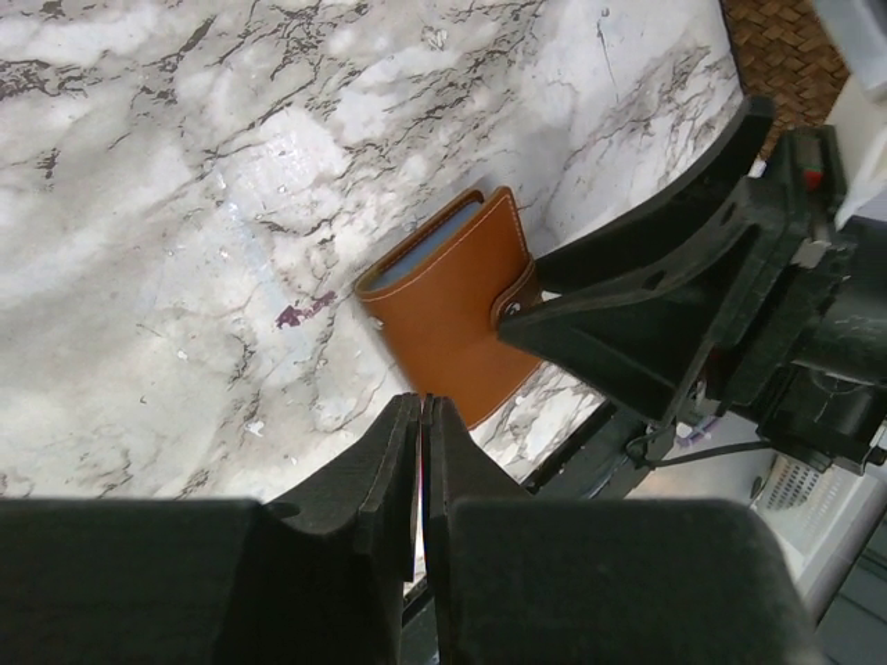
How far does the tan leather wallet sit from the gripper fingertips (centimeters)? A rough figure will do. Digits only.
8
